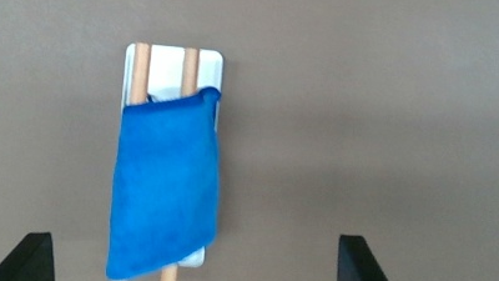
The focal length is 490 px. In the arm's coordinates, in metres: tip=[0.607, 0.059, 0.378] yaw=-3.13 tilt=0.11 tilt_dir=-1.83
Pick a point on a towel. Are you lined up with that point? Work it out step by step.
Towel: at (164, 181)
Spot straight below the gripper: (207, 154)
Offset right in the image ≈ -0.038 m
Offset up in the image ≈ -0.021 m
Image right, in the arm's axes = (cos(yaw), sin(yaw)) = (cos(-3.13), sin(-3.13)) = (-1.000, -0.012)
Image up, in the arm's axes = (-sin(yaw), cos(yaw)) = (0.012, -1.000)
Move = offset right × image right + offset up × image up = -0.038 × (-1.000, -0.012) + (-0.021) × (0.012, -1.000) = (0.038, 0.021) m
Target = tip + move = (0.607, 0.059) + (0.038, 0.021) = (0.645, 0.080) m
Length of the move = √(0.038² + 0.021²) = 0.043 m
Lined up (within 0.02 m)? 0.043 ≥ 0.02, so no
